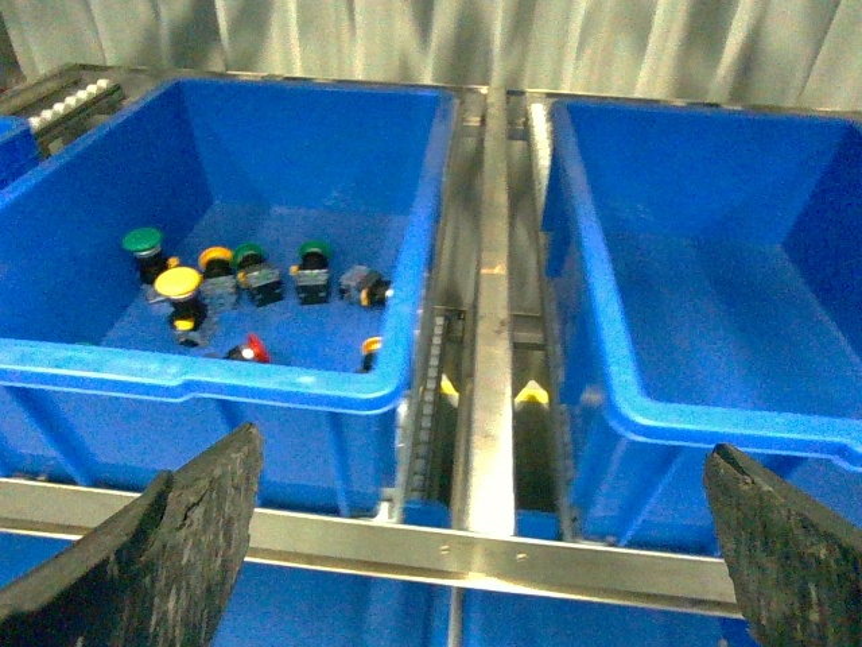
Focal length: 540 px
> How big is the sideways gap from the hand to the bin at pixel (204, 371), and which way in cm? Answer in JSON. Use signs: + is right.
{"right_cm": -13.3}
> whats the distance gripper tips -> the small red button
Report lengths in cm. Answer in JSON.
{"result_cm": 44.6}
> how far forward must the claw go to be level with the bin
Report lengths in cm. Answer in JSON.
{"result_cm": 16.9}
